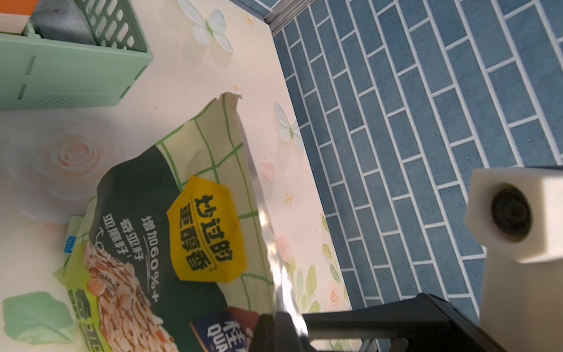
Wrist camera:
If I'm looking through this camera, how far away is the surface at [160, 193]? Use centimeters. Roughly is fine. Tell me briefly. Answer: Relative to the camera, the surface at [160, 193] sits at a depth of 13 centimeters.
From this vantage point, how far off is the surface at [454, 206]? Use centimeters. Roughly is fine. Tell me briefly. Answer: Measured from the camera, the surface at [454, 206] is 48 centimeters away.
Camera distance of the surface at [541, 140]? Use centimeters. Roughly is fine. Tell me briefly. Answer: The depth of the surface at [541, 140] is 41 centimeters.
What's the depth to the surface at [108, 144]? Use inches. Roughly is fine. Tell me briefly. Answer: The range from the camera to the surface at [108, 144] is 10 inches.
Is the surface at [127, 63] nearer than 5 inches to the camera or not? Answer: No
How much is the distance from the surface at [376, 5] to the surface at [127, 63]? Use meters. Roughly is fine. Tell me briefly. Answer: The Euclidean distance from the surface at [376, 5] to the surface at [127, 63] measures 0.50 meters.
